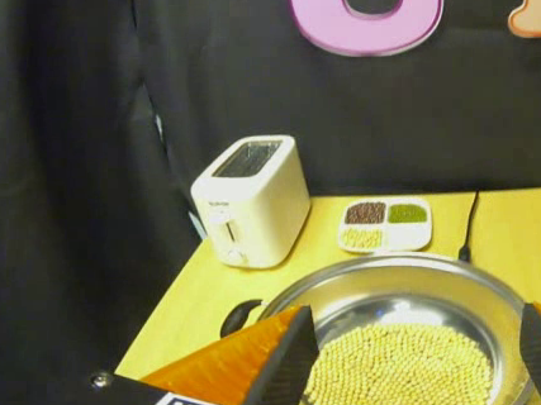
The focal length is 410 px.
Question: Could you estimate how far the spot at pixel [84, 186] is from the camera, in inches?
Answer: 27.7

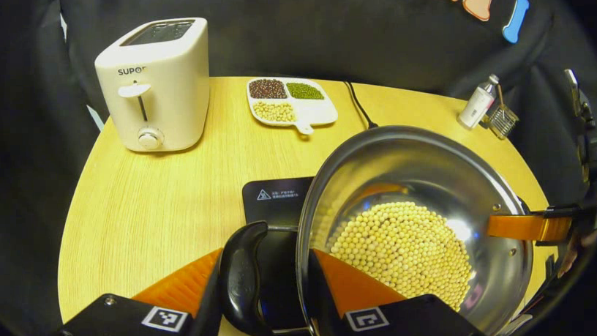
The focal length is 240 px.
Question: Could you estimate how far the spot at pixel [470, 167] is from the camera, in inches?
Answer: 8.2

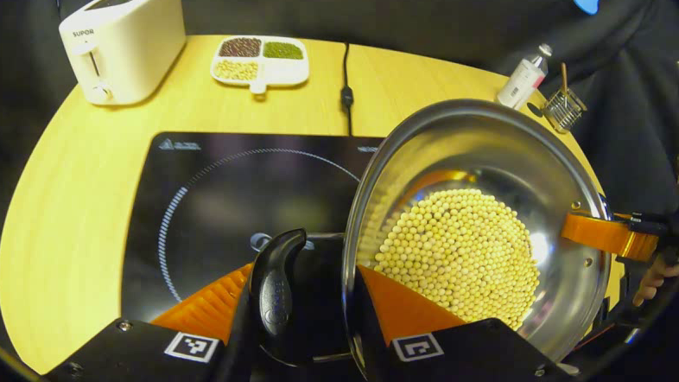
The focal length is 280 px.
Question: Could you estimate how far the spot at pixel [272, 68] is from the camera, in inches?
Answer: 14.5

